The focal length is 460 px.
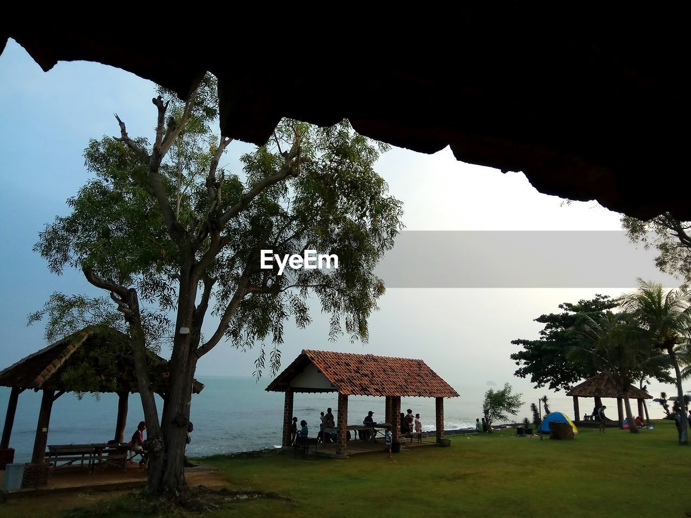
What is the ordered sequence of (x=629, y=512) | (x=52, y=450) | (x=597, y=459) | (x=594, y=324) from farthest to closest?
1. (x=594, y=324)
2. (x=597, y=459)
3. (x=52, y=450)
4. (x=629, y=512)

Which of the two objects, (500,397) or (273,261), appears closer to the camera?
(273,261)

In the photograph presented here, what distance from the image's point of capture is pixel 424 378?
23.7 meters

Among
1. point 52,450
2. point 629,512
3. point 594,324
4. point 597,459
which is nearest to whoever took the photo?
point 629,512

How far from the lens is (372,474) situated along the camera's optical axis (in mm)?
15016

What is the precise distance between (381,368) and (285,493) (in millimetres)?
10903

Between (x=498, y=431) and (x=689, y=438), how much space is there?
1134cm

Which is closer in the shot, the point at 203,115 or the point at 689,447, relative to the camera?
the point at 203,115

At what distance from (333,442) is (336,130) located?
47.5 ft

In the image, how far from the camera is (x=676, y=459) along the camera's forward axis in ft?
55.5

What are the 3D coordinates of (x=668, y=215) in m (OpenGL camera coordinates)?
(10.65, 1.43, -15.23)

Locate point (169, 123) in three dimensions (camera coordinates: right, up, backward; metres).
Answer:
(-4.66, 3.60, -12.23)

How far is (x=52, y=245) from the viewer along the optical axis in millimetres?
13016

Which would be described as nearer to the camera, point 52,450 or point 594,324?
point 52,450

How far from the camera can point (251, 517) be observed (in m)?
9.87

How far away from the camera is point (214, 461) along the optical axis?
1770cm

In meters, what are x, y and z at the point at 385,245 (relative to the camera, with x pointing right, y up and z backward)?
(1.21, 0.40, -13.85)

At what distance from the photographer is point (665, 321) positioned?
22.9 m

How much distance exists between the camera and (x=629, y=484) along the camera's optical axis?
1307cm

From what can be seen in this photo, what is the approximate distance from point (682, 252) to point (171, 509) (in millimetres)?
20535

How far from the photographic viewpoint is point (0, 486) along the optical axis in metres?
11.5

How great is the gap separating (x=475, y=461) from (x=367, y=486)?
6.46 m

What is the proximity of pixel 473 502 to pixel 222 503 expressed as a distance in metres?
6.09
